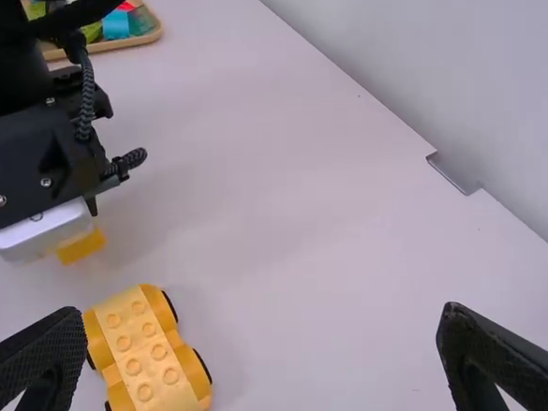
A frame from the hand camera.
the paler yellow studded block at x=151, y=371 lateral displacement from the jaws (centimetres; positive means right) = -6.4
the paler yellow studded block at x=151, y=371 depth along approach from the gripper tips (centimetres) = 7.6
